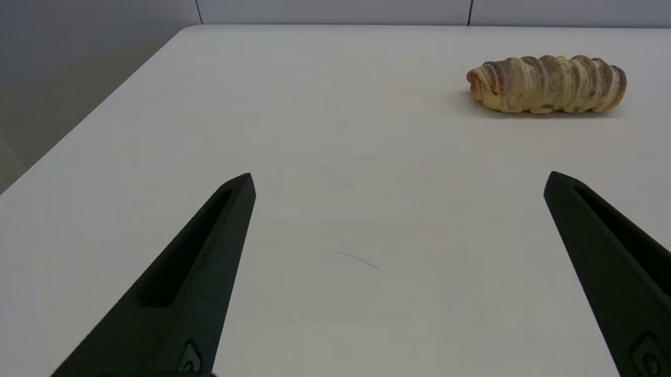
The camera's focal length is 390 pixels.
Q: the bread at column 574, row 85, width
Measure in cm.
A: 5.6 cm
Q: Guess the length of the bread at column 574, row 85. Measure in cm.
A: 14.8 cm
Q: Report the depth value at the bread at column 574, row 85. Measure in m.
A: 0.367 m
